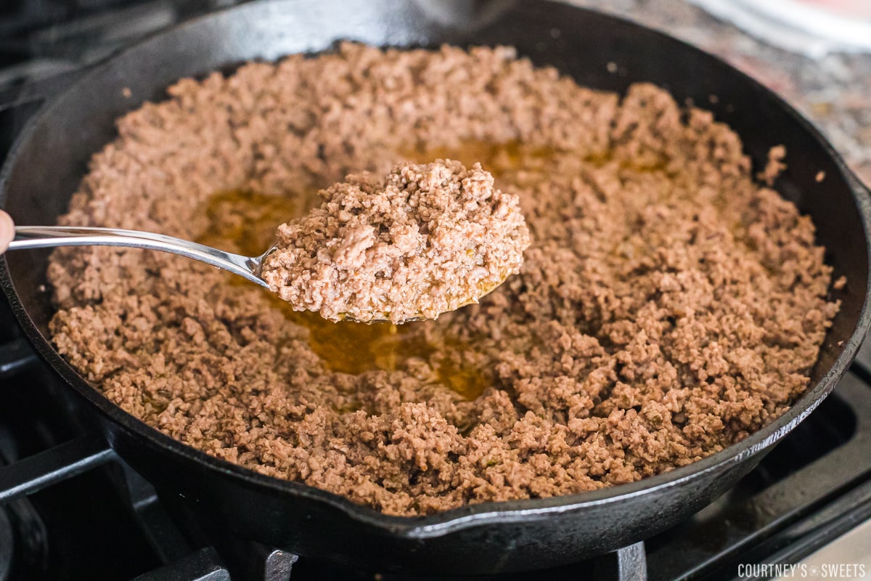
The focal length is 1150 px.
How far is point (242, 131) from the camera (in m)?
0.46
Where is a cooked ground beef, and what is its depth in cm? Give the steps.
Pixel: (475, 385)
Endpoints: (55, 263), (835, 306)
Size in pixels = √((835 − 55)² + (306 − 263)²) = 781 px
Physical size ≈ 26.9 cm
Depth = focal length × physical size ÷ size in pixels = 1150 × 26.9 ÷ 781 = 39.6 cm
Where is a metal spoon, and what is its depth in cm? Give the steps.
Pixel: (155, 243)
Endpoints: (19, 226), (493, 288)
Size in pixels = √((493 − 19)² + (288 − 226)²) = 478 px
Physical size ≈ 14.3 cm
Depth = focal length × physical size ÷ size in pixels = 1150 × 14.3 ÷ 478 = 34.4 cm
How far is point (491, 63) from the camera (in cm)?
49.2
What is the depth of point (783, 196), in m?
0.44
